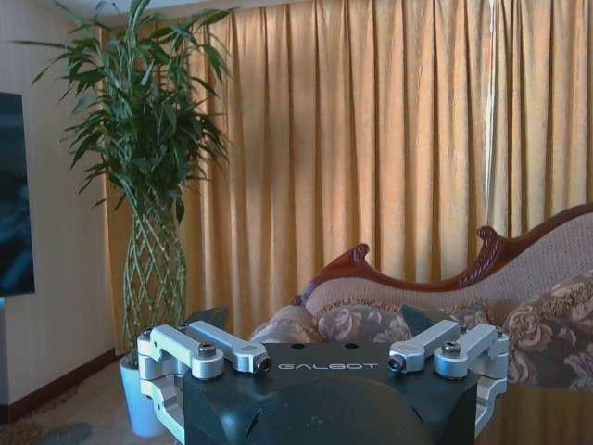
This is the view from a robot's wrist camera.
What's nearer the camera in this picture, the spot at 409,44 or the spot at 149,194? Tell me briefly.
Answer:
The spot at 149,194 sits closer.
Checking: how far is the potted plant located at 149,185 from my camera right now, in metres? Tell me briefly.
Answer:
Close to 1.73 m.
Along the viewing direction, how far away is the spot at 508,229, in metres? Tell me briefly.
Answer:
That's 2.09 m.
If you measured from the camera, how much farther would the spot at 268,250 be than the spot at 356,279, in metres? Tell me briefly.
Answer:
Close to 0.70 m.
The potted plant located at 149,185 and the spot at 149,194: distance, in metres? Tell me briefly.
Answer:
Straight line: 0.04 m.
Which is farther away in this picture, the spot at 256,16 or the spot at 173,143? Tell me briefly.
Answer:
It would be the spot at 256,16.
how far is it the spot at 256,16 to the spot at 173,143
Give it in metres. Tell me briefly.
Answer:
Roughly 1.20 m in a straight line.
